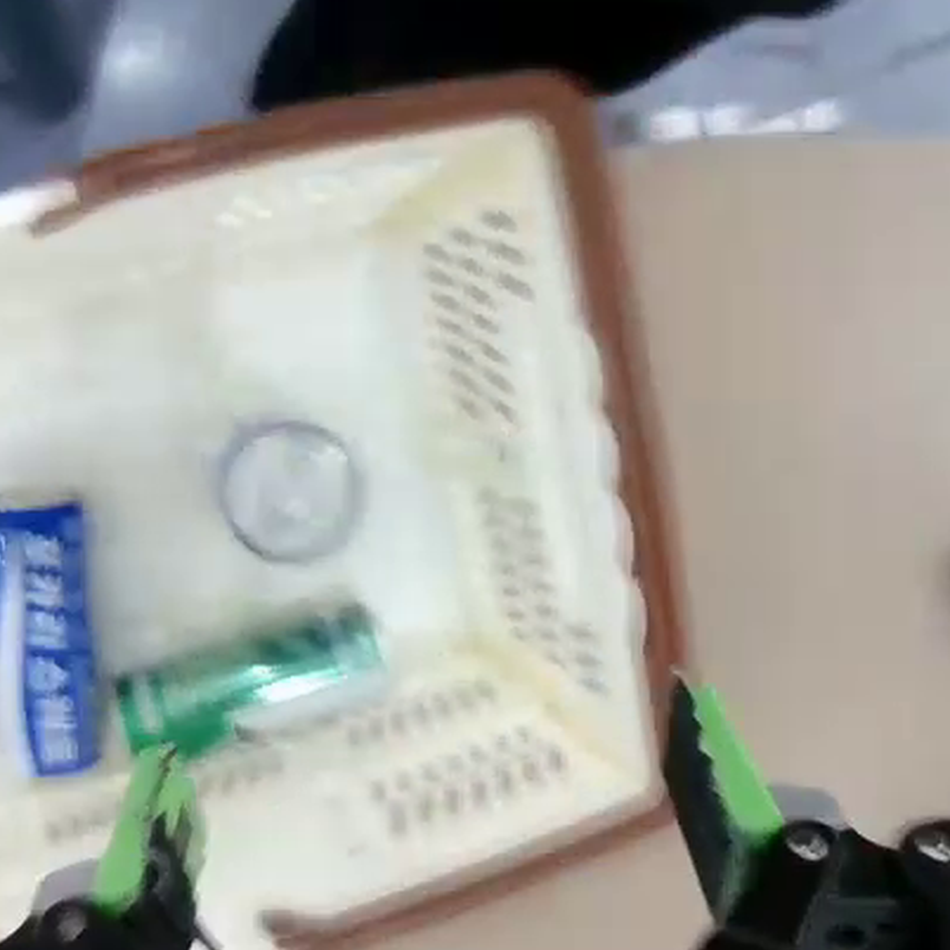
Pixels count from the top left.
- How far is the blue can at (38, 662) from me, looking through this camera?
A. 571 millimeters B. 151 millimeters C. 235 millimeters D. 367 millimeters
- D
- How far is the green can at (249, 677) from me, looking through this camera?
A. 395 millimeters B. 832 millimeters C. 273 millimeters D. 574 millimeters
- A
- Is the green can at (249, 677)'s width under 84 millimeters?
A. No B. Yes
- B
